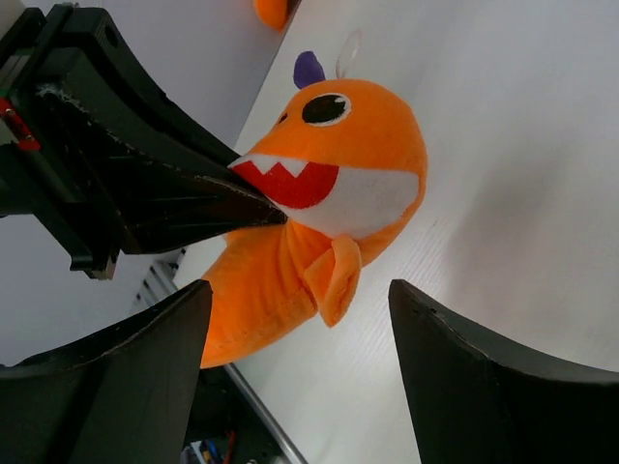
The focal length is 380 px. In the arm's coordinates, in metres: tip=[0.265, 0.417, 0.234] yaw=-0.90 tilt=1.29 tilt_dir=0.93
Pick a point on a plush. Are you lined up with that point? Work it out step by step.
Plush: pixel (340, 161)
Going straight down, the gripper lands at: (335, 294)
Gap right in the picture ≈ 0.014 m
Gap up in the picture ≈ 0.054 m
Picture right, in the arm's axes = (cos(yaw), sin(yaw)) = (cos(-0.90), sin(-0.90)) = (0.622, -0.783)
Picture up, in the arm's axes = (-sin(yaw), cos(yaw)) = (0.783, 0.622)
Move = gap right * picture right + gap up * picture up = 0.014 * (0.622, -0.783) + 0.054 * (0.783, 0.622) = (0.051, 0.023) m
Target = tip + move = (0.265, 0.417) + (0.051, 0.023) = (0.316, 0.440) m
Length of the move = sqrt(0.051^2 + 0.023^2) = 0.056 m
Lined up (within 0.02 m)? 0.056 >= 0.02, so no
